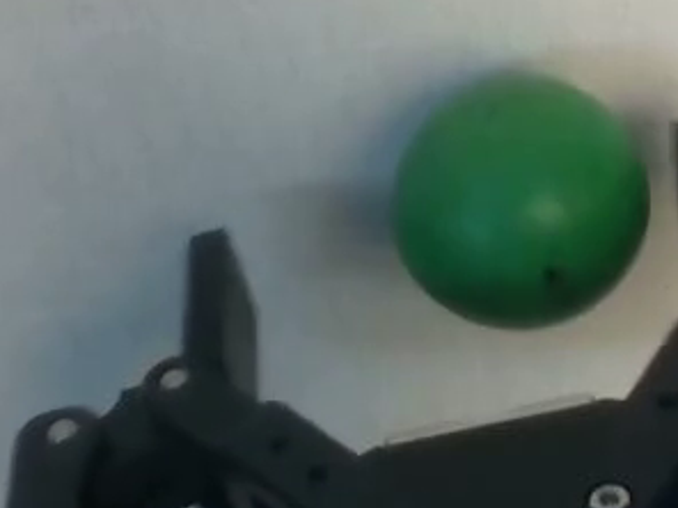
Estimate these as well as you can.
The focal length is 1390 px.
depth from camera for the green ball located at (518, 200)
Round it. 0.22 metres.
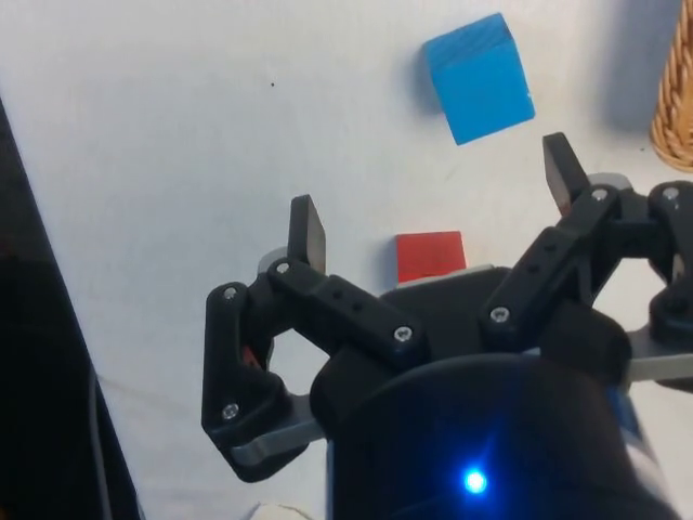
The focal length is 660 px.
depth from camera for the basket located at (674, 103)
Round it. 0.37 metres.
